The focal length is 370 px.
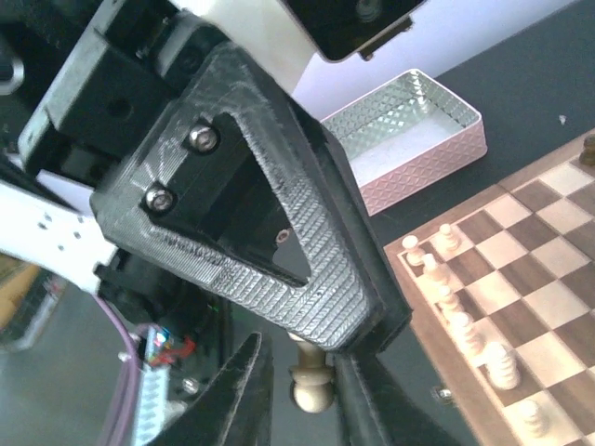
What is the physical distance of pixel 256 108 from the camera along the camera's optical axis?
0.290ft

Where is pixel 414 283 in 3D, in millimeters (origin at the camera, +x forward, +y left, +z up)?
(334, -111, -55)

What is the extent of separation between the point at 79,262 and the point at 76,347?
292 mm

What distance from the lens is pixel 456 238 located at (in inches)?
13.19

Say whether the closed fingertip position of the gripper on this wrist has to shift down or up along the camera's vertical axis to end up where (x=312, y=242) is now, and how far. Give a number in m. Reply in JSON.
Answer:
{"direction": "up", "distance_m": 0.029}

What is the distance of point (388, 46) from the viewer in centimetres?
58.9

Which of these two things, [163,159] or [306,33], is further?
[306,33]

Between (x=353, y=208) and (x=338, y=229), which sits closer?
(x=338, y=229)

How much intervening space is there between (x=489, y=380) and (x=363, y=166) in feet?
1.04

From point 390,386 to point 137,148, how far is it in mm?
88

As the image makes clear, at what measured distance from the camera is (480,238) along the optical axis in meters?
0.33

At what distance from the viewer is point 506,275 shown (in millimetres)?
299

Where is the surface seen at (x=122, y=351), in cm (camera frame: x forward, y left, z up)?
(49.8, 23.7, -17.6)

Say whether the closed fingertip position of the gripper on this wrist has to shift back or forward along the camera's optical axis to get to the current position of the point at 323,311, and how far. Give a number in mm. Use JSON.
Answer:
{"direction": "back", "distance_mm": 18}

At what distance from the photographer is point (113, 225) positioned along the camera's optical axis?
0.10 m

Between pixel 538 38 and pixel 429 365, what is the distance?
485 mm

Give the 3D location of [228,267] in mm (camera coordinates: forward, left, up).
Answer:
(88, 16, -10)

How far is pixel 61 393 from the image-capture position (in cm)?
50.6

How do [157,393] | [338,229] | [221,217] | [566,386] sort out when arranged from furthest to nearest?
1. [157,393]
2. [566,386]
3. [221,217]
4. [338,229]

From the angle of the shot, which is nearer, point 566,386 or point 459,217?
point 566,386

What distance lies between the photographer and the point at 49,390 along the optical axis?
522 millimetres

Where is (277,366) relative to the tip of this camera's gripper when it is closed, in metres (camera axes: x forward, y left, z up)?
(0.278, 0.019, -0.113)

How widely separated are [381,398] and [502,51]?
0.61 metres

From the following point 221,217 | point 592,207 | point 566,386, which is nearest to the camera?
point 221,217

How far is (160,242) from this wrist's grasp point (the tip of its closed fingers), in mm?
47

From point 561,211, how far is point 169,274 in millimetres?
374

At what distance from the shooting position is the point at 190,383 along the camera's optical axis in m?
0.40
